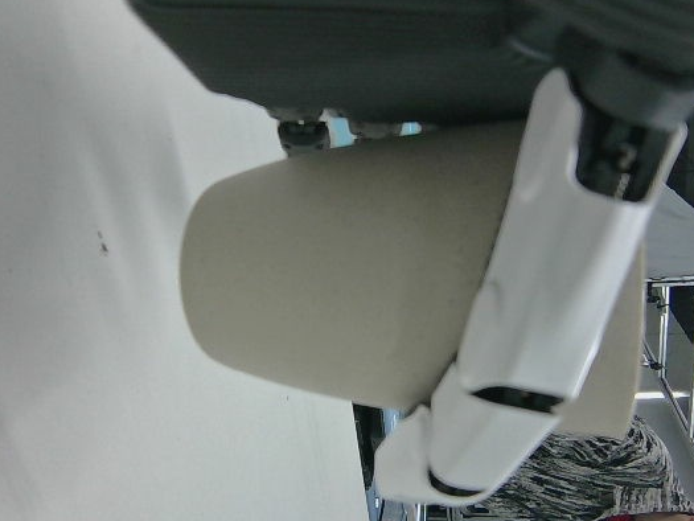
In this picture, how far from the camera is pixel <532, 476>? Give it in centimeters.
150.4 centimeters.

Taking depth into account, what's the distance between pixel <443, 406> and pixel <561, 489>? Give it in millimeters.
1574 millimeters.

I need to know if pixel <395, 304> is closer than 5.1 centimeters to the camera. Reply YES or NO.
NO.

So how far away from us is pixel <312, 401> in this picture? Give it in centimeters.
50.2 centimeters.

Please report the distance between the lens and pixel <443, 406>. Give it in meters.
0.104 meters.

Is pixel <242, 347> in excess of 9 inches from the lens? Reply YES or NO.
NO.

